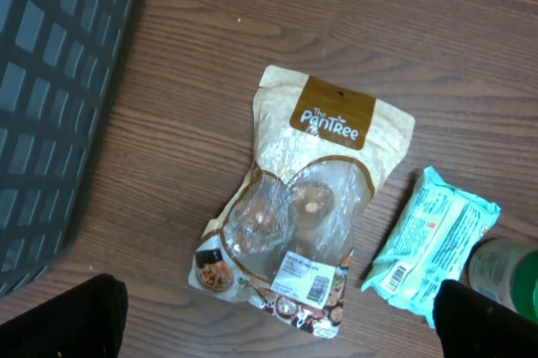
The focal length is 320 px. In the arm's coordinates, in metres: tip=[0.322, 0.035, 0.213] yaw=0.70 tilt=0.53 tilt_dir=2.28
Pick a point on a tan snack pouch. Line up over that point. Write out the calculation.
Tan snack pouch: at (332, 135)
Going straight down, the gripper lands at: (276, 235)
Gap right in the image: about 0.048 m
Gap up in the image: about 0.089 m
Image right, in the arm's axes = (cos(yaw), sin(yaw)) = (cos(0.70), sin(0.70)) = (0.765, 0.644)
Image up, in the arm's axes = (-sin(yaw), cos(yaw)) = (-0.644, 0.765)
Move = gap right * image right + gap up * image up = 0.048 * (0.765, 0.644) + 0.089 * (-0.644, 0.765) = (-0.021, 0.099) m
New position = tip + move = (0.322, 0.035) + (-0.021, 0.099) = (0.301, 0.134) m
Distance to move = sqrt((-0.021)^2 + 0.099^2) = 0.101 m
Lined up before the move (within 0.02 m)? 0.101 >= 0.02, so no
